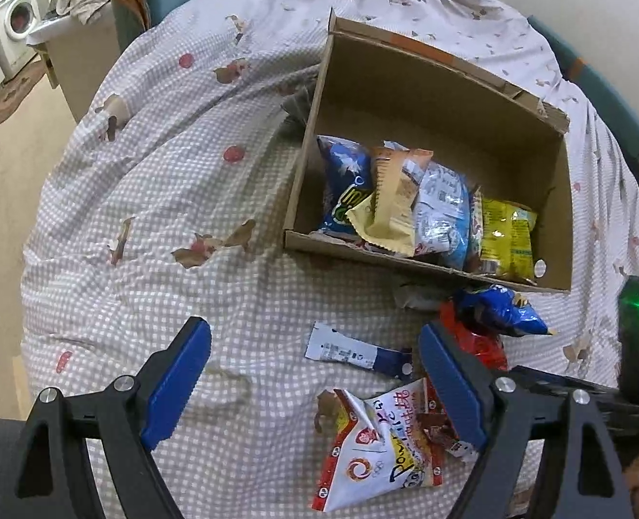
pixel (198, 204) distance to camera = 26cm
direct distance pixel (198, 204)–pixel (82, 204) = 13cm
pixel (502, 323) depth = 19cm
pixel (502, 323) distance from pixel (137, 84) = 45cm
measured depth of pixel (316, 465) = 19cm
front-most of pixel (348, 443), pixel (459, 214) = pixel (348, 443)
